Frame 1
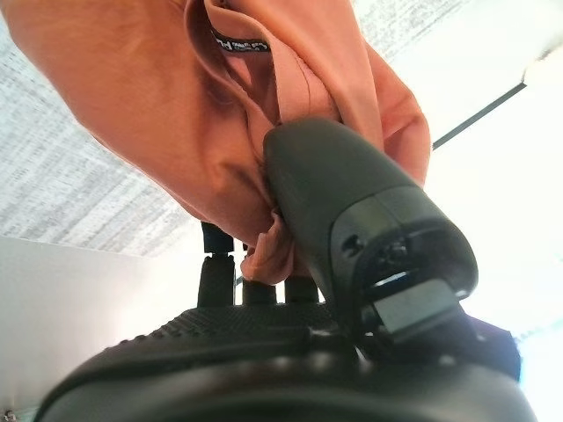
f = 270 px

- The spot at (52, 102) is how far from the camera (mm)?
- 714 mm
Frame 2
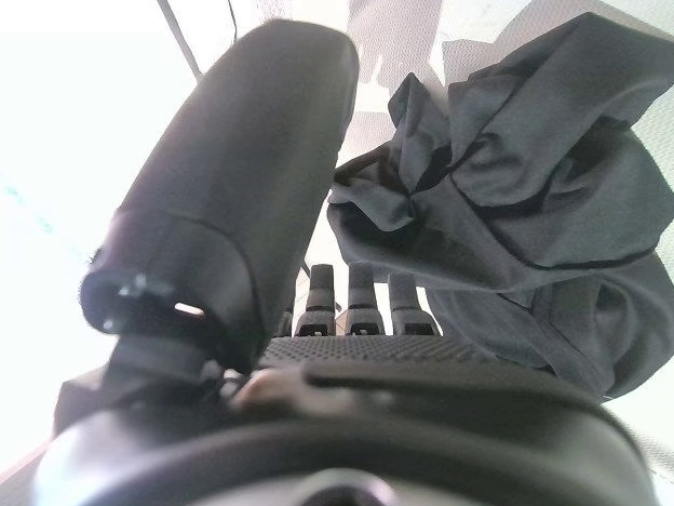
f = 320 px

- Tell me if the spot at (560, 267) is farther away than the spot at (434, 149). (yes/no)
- no
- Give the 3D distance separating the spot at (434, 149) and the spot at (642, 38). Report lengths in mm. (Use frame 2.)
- 149 mm
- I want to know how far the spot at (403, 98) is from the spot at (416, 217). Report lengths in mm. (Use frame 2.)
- 129 mm
